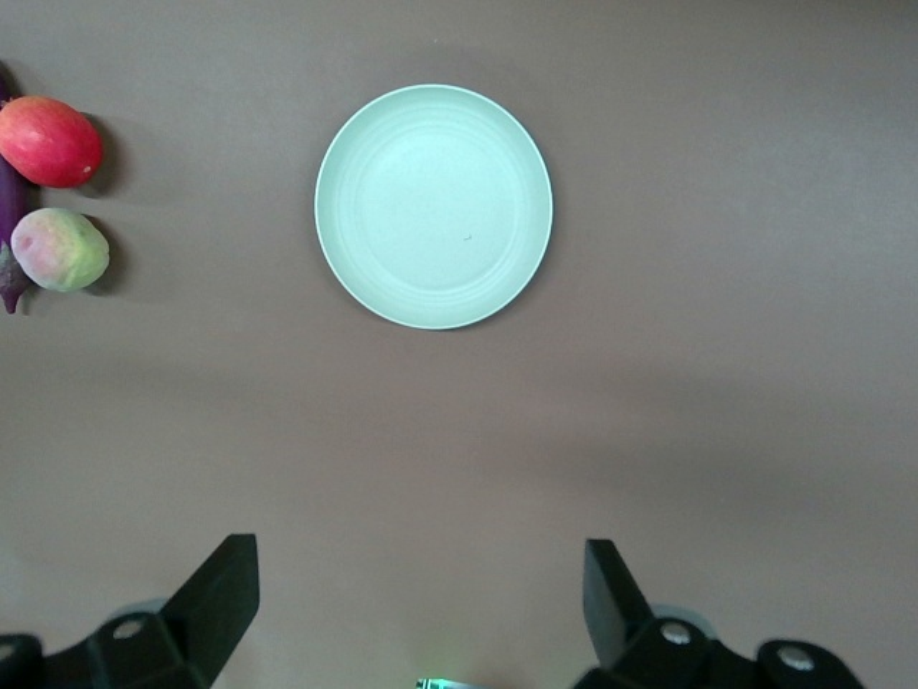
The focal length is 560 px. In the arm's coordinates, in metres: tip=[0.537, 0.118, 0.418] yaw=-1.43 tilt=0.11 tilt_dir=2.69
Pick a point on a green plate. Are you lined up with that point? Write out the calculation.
Green plate: at (433, 207)
Where the gripper would land: (472, 324)
Offset right in the picture ~ -0.037 m
Offset up in the picture ~ 0.115 m
Picture right, in the arm's axes = (cos(yaw), sin(yaw)) = (cos(-1.43), sin(-1.43)) = (0.140, -0.990)
Picture up, in the arm's axes = (-sin(yaw), cos(yaw)) = (0.990, 0.140)
Move = offset right * picture right + offset up * picture up = -0.037 * (0.140, -0.990) + 0.115 * (0.990, 0.140) = (0.109, 0.053) m
Goal = tip + move = (0.537, 0.118) + (0.109, 0.053) = (0.646, 0.171) m
Length of the move = sqrt(0.109**2 + 0.053**2) = 0.121 m
Lined up (within 0.02 m)? 0.121 >= 0.02, so no
